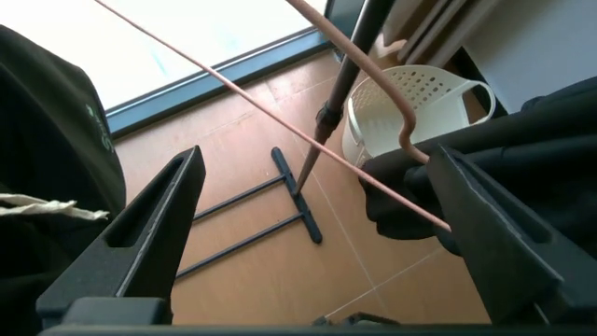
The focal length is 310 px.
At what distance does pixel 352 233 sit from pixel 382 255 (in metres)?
0.146

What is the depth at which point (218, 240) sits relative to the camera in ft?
3.798

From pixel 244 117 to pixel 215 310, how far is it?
2.500 ft

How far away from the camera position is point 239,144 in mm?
1261

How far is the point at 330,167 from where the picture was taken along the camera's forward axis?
1.258 meters

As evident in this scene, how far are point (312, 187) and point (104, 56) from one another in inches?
39.28

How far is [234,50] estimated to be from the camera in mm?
1315

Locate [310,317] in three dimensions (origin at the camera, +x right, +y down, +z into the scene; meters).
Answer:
(0.050, 0.551, 1.114)

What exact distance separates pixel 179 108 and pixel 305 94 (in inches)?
21.26

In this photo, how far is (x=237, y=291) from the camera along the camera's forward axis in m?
1.116

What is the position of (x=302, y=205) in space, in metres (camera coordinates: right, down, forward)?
(0.024, 0.146, 1.184)

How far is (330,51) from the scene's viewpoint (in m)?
1.408

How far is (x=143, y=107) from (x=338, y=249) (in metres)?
0.961

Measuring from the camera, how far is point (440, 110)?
3.752 feet

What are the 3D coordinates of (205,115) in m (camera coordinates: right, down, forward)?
(-0.382, -0.223, 1.281)

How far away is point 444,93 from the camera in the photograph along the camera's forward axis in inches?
43.23

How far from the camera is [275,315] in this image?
3.636ft

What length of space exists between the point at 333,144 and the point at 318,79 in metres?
0.312
